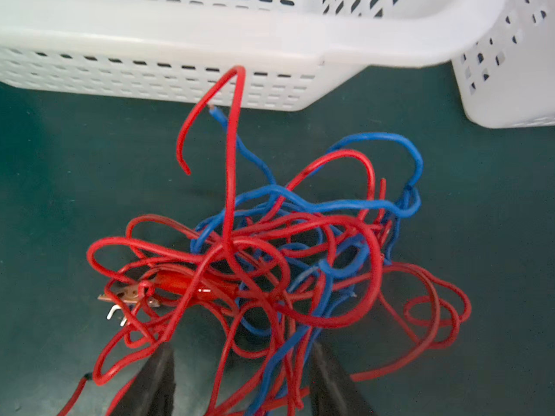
<question>What does the arm have to do, in the gripper's frame, to bring its fingertips to the white basket at <127, 26> in inches? Round it.</question>
<answer>left: 1 inch, then up: 4 inches, then forward: 1 inch</answer>
